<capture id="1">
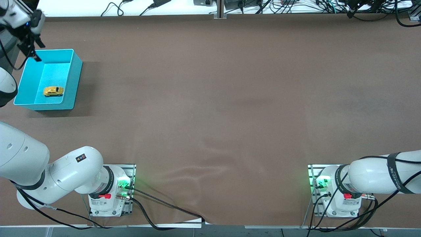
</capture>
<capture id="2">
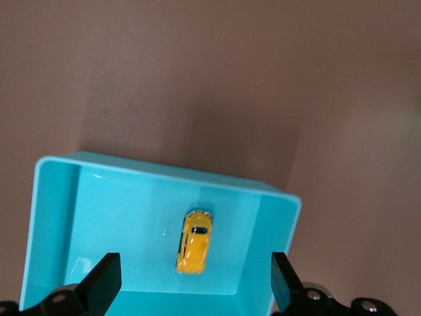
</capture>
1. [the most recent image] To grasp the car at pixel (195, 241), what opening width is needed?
about 4.5 centimeters
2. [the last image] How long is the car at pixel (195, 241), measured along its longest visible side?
about 9.9 centimeters
